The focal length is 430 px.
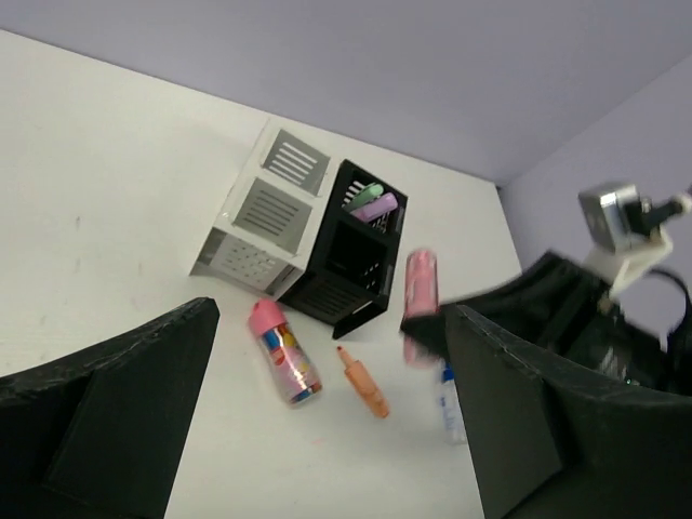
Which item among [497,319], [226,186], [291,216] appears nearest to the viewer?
[497,319]

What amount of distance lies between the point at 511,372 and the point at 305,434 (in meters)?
0.473

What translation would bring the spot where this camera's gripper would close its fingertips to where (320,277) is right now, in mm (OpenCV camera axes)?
(-23, -1, 329)

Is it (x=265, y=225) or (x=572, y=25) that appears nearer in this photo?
(x=265, y=225)

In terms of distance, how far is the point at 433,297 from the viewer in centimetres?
29.8

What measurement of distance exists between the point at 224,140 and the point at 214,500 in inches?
19.20

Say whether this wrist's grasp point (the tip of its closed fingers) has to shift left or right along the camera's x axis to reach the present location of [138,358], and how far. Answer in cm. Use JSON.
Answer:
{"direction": "left", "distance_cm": 4.1}

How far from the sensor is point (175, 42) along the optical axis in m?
0.587

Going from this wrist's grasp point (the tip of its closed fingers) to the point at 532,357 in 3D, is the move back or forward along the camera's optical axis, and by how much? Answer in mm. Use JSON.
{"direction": "back", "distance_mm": 55}

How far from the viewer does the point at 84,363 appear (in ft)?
0.286

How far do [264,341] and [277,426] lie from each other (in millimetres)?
102

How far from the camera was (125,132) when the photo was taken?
571mm

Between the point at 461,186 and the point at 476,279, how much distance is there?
0.228 metres

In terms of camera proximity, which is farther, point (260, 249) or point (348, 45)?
point (348, 45)

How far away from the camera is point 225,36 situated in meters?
0.587

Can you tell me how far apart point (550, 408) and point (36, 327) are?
19.60 inches

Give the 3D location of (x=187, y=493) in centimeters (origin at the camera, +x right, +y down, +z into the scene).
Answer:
(-16.2, 23.5, 42.9)

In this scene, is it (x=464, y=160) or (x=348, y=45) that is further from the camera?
(x=464, y=160)

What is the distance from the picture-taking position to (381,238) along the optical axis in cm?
54.1

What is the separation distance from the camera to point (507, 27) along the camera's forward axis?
622mm

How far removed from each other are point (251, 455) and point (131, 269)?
0.256m

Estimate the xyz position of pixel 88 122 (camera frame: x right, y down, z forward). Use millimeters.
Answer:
(-337, -184, 549)

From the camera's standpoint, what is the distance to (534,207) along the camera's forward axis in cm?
94.0

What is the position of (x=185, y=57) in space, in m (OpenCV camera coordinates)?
(-0.233, -0.298, 0.610)

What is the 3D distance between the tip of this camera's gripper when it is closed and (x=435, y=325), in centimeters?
15.8

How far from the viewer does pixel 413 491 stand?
0.556 meters

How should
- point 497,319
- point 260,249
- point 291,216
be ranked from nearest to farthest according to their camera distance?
point 497,319
point 260,249
point 291,216
